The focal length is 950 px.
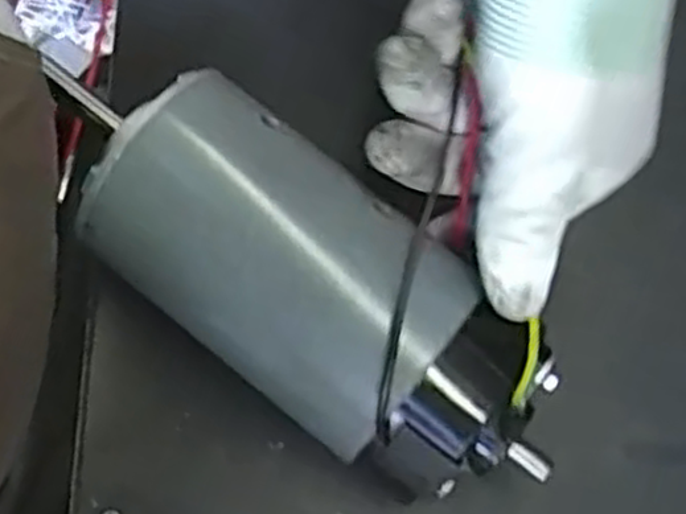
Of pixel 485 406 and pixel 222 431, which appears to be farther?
pixel 222 431

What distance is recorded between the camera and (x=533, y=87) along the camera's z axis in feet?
0.857

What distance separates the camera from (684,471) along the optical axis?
0.371 metres

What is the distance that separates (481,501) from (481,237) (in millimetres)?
120

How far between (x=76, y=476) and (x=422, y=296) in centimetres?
15.7

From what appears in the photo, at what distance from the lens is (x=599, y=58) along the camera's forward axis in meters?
0.254

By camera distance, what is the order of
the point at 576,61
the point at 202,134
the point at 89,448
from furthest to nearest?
the point at 89,448 > the point at 202,134 > the point at 576,61

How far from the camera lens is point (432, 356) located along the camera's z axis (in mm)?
301

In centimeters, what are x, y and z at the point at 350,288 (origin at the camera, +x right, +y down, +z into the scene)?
(0.3, 1.0, 31.1)

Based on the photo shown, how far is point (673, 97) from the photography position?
39.5cm

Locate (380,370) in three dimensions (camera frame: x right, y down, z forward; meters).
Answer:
(0.012, 0.037, 0.312)

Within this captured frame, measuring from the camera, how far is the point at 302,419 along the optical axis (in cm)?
32.9

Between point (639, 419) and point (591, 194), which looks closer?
point (591, 194)

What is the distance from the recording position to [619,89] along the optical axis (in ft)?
0.863

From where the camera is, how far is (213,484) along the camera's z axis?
36.1 centimetres

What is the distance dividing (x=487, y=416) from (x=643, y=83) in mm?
110

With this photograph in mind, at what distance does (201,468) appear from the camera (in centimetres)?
36.2

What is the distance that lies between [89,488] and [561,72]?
0.757 feet

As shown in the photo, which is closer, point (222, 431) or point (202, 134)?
point (202, 134)

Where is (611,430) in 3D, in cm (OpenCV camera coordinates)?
(10.3, 6.7, 37.4)

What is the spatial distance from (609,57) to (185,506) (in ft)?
0.732

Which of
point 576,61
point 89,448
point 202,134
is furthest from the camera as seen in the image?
point 89,448

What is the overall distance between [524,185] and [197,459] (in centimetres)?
16.7
